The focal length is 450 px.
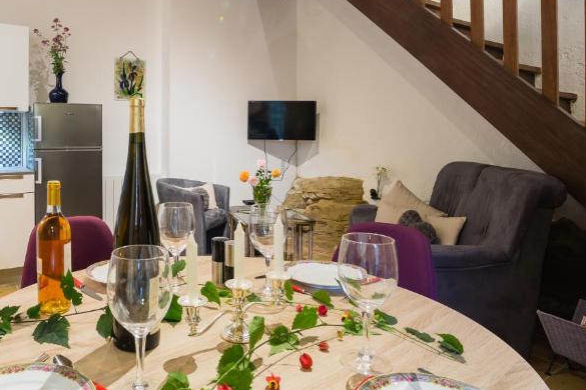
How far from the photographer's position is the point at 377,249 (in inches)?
35.9

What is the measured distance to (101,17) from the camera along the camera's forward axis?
4159 millimetres

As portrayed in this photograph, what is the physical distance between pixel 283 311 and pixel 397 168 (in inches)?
150

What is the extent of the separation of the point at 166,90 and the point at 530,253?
137 inches

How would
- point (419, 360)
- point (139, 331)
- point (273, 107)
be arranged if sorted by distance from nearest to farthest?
point (139, 331) < point (419, 360) < point (273, 107)

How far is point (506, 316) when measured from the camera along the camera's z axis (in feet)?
9.24

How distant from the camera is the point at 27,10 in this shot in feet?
12.1

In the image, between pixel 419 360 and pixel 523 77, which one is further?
pixel 523 77

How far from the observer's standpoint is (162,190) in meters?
3.77

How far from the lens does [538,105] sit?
298 cm

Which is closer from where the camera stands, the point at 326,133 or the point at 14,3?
the point at 14,3

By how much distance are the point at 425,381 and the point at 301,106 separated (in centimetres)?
472

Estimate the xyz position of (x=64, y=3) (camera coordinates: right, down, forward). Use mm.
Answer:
(-2253, -1895, 3898)

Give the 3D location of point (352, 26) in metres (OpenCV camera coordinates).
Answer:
(0.64, -1.91, 5.03)

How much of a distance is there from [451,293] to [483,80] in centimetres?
147

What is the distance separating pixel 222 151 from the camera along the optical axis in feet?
17.1

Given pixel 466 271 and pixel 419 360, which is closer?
pixel 419 360

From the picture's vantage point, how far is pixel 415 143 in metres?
4.56

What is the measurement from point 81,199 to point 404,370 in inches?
135

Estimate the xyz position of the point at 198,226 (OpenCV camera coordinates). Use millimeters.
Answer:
(-732, 234, 3386)

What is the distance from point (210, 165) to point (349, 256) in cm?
434

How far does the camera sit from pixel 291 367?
0.91 m

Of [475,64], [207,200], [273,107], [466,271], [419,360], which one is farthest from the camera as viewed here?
[273,107]
